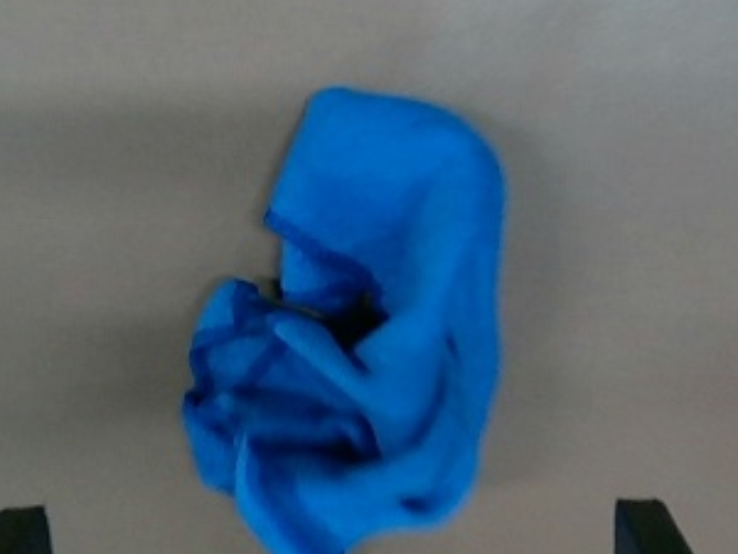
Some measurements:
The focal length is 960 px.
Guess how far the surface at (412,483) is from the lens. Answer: Roughly 0.293 meters from the viewpoint.
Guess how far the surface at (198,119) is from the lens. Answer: Roughly 0.315 meters from the viewpoint.
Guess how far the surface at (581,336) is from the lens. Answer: Roughly 0.328 meters from the viewpoint.
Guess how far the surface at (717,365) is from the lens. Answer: Roughly 0.328 meters from the viewpoint.
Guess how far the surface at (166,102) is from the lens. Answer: Roughly 0.314 meters from the viewpoint.
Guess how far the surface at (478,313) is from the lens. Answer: Roughly 0.292 meters from the viewpoint.
